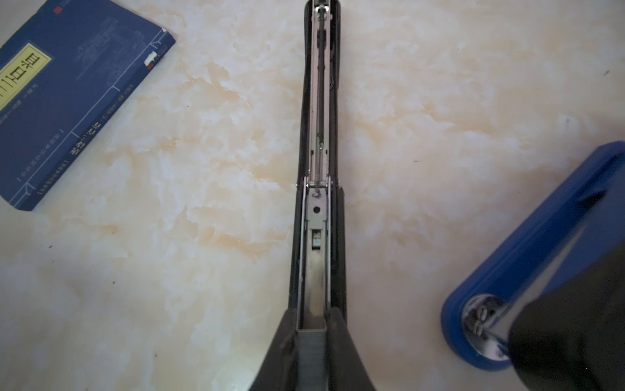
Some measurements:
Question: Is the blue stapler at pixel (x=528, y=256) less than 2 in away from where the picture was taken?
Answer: No

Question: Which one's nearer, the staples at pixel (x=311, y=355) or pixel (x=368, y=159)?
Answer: staples at pixel (x=311, y=355)

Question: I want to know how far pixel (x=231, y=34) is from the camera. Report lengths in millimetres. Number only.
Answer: 205

